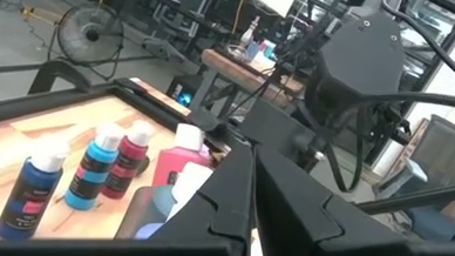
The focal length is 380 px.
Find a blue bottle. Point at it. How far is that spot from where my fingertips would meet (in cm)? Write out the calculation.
Where the fingertips would meet: pixel (259, 157), depth ~ 11.0 cm
Blue bottle: pixel (100, 156), depth ~ 41.1 cm
Ahead = object depth - fingertip depth = 41.1 - 11.0 = 30.1 cm
Right of the fingertips ~ -14.4 cm
Down from the fingertips ~ 5.2 cm
Straight-line distance = sqrt(ahead**2 + right**2 + down**2) = sqrt(30.1**2 + (-14.4)**2 + 5.2**2) = 33.8 cm
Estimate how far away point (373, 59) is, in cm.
28.6
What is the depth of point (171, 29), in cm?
377.3
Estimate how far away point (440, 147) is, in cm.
275.1
